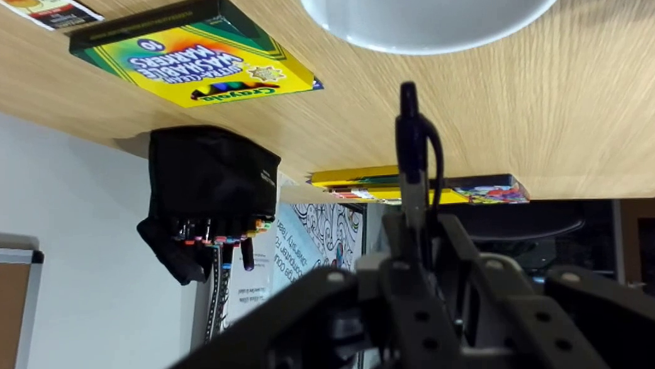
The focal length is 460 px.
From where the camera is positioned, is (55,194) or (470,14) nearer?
(470,14)

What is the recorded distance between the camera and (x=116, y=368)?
79.7 cm

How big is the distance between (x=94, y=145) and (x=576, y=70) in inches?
27.37

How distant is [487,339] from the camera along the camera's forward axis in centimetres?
11.2

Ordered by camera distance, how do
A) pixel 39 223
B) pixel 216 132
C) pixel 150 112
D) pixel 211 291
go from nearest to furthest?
pixel 150 112
pixel 216 132
pixel 39 223
pixel 211 291

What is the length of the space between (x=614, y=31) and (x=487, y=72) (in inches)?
4.12

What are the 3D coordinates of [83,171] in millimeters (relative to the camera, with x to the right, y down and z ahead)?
(-387, -20, 741)

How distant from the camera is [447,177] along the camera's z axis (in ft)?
2.899

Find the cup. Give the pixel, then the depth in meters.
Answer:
[431, 11], 0.200 meters

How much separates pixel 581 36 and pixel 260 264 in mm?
699

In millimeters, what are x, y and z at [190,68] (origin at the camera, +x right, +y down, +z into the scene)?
(-120, -101, 409)

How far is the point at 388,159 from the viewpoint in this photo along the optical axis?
2.523 ft

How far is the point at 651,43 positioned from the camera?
36.6 cm

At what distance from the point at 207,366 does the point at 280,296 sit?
0.027 meters

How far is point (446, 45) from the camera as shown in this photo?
20.5 cm

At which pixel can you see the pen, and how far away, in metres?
[412,150], 0.144 metres

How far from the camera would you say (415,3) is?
19.9 cm

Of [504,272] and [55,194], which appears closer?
[504,272]

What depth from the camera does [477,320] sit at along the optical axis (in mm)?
124
